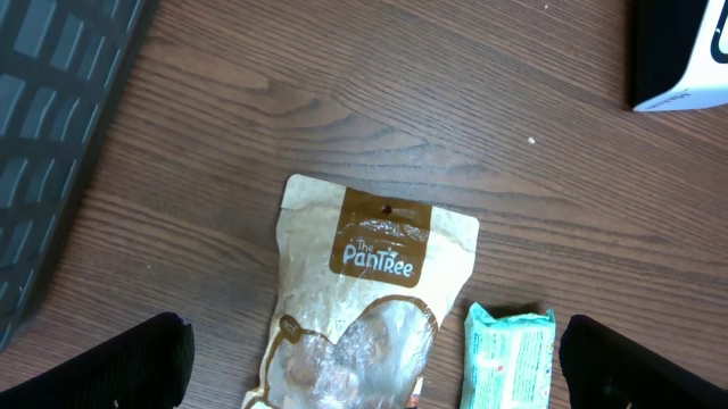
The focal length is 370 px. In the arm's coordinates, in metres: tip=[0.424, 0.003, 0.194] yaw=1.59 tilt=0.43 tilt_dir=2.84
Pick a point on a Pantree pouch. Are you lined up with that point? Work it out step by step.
Pantree pouch: pixel (378, 251)
Spot straight below the gripper: (329, 240)
Offset right in the image ≈ 0.035 m
Offset up in the image ≈ -0.008 m
Image right, in the arm's axes = (cos(yaw), sin(yaw)) = (cos(1.59), sin(1.59)) = (-0.019, 1.000)
Image up, in the arm's axes = (-sin(yaw), cos(yaw)) = (-1.000, -0.019)
Move = offset right × image right + offset up × image up = 0.035 × (-0.019, 1.000) + (-0.008) × (-1.000, -0.019) = (0.007, 0.035) m
New position = tip + move = (0.424, 0.003) + (0.007, 0.035) = (0.431, 0.038) m
Length of the move = √(0.007² + 0.035²) = 0.036 m
Lined up (within 0.02 m)? 0.036 ≥ 0.02, so no
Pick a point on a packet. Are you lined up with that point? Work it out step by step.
Packet: pixel (509, 342)
Spot straight below the gripper: (329, 240)
Offset right in the image ≈ 0.141 m
Offset up in the image ≈ -0.082 m
Image right, in the arm's axes = (cos(yaw), sin(yaw)) = (cos(1.59), sin(1.59)) = (-0.019, 1.000)
Image up, in the arm's axes = (-sin(yaw), cos(yaw)) = (-1.000, -0.019)
Move = offset right × image right + offset up × image up = 0.141 × (-0.019, 1.000) + (-0.082) × (-1.000, -0.019) = (0.079, 0.143) m
New position = tip + move = (0.424, 0.003) + (0.079, 0.143) = (0.503, 0.146) m
Length of the move = √(0.079² + 0.143²) = 0.163 m
Lined up (within 0.02 m)? 0.163 ≥ 0.02, so no
